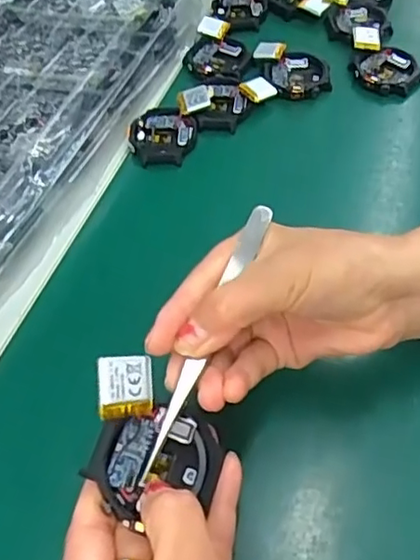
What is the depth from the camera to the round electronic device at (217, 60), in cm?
48.2
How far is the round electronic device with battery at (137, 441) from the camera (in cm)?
24.1
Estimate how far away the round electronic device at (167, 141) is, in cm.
42.9
